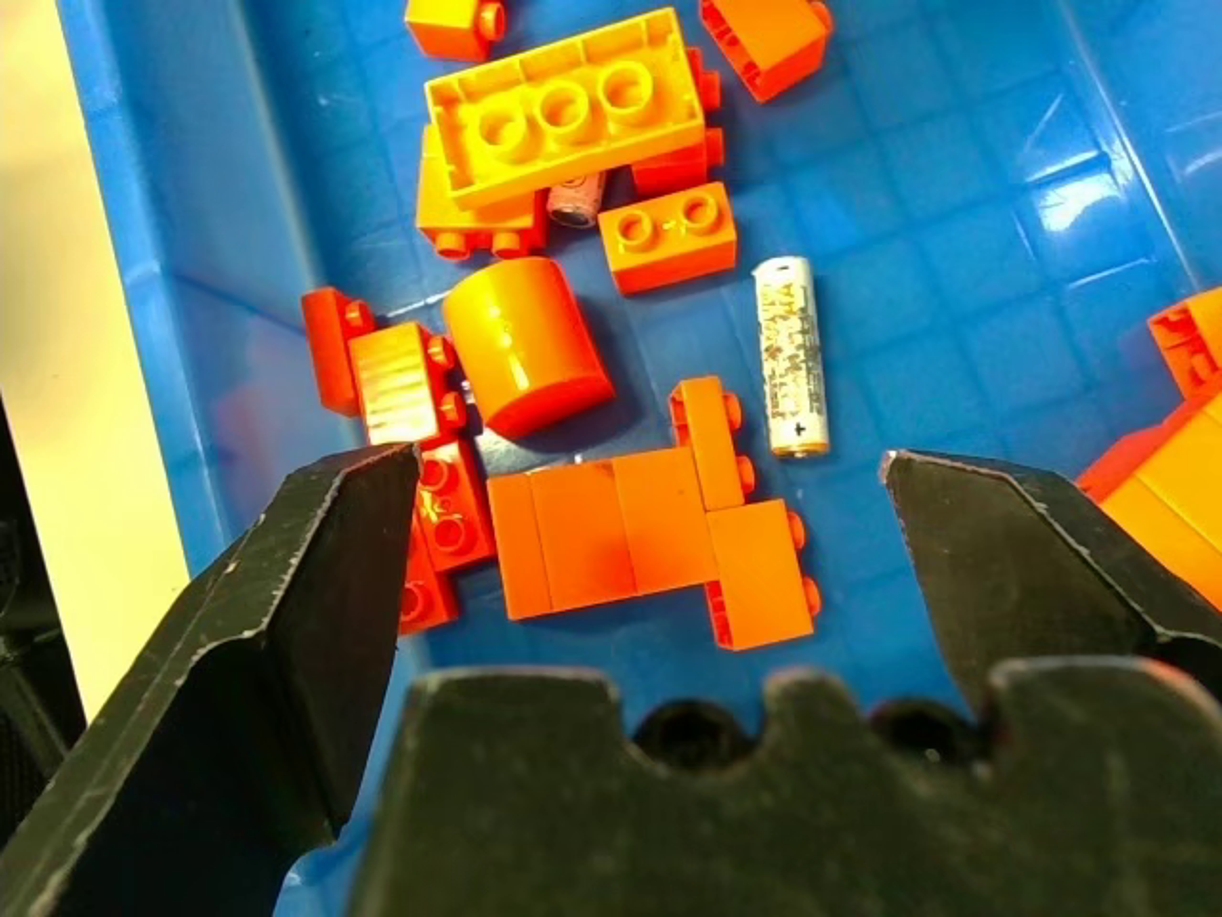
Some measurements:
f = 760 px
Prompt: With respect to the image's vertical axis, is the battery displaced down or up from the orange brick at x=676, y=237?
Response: down

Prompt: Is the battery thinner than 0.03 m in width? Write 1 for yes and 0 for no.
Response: 1

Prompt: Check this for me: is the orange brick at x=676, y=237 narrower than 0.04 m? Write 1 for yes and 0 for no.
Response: 1

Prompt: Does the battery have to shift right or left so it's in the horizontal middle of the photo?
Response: left

